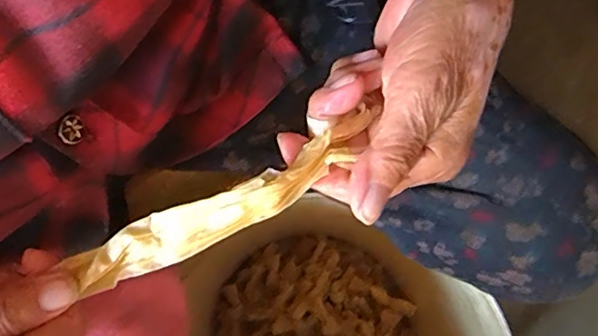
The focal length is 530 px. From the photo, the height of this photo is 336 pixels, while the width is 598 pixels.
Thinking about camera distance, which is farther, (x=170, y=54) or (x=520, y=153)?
(x=520, y=153)

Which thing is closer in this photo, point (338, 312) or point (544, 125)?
point (544, 125)

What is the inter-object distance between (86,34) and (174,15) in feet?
0.255

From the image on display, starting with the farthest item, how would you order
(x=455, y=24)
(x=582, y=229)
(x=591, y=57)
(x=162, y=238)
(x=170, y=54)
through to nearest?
1. (x=591, y=57)
2. (x=582, y=229)
3. (x=170, y=54)
4. (x=162, y=238)
5. (x=455, y=24)

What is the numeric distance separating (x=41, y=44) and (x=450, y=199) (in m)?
0.238

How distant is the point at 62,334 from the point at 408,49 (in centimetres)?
18.4

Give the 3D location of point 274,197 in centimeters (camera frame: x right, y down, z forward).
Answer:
(-1.0, 1.2, 22.0)

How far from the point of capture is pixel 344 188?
233 mm

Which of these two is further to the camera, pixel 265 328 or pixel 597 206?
pixel 265 328

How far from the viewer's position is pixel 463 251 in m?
0.349

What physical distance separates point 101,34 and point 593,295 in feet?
2.610

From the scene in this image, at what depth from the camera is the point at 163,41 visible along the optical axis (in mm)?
282

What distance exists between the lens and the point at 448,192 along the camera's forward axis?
0.328 meters

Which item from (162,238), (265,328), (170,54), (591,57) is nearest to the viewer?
(162,238)

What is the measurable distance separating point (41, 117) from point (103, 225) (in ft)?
0.385

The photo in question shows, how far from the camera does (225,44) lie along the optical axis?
1.049ft

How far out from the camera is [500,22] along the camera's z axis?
0.217m

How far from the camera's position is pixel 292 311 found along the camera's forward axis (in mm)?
649

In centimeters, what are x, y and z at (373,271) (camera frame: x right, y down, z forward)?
(10.2, 14.1, 72.5)

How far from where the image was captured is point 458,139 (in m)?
0.219

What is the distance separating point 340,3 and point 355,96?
8.0 centimetres

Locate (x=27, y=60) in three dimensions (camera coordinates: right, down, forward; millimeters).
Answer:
(-102, -41, 201)

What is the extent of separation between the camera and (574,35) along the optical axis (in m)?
0.876
